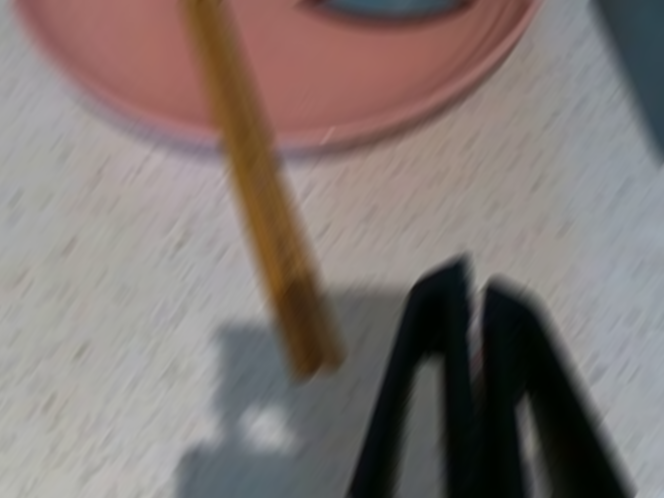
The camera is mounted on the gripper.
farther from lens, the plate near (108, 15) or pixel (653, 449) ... plate near (108, 15)
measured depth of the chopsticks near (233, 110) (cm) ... 25.4
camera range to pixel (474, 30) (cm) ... 29.5
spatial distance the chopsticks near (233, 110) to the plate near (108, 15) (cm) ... 8.7
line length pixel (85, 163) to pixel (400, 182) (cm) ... 11.0
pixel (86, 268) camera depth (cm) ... 28.0
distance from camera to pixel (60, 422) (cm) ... 25.8
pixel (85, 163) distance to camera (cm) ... 29.7
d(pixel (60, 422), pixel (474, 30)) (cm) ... 19.2
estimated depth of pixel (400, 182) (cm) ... 28.5
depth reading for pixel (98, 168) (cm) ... 29.5
